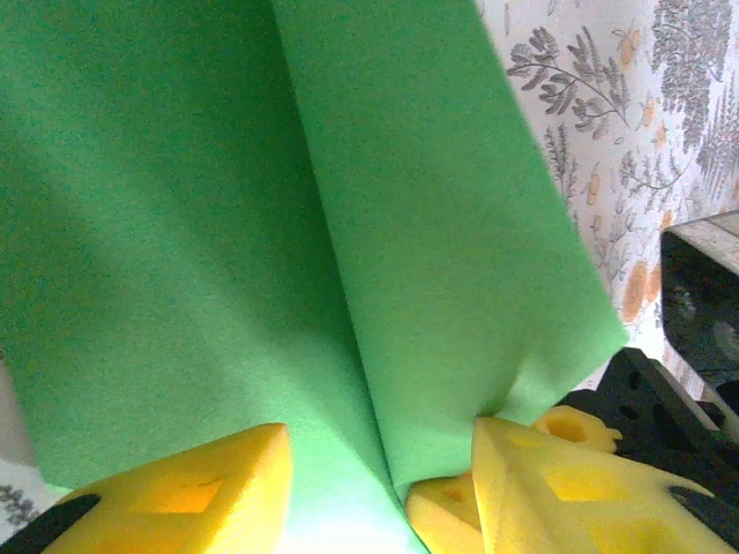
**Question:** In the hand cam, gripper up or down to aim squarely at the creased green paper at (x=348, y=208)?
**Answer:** up

